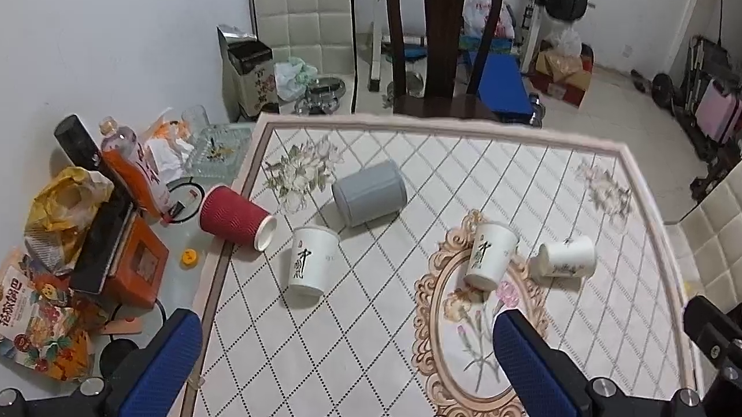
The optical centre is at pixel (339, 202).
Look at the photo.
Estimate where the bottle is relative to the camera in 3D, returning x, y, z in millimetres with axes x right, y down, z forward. (-356, -78, 516)
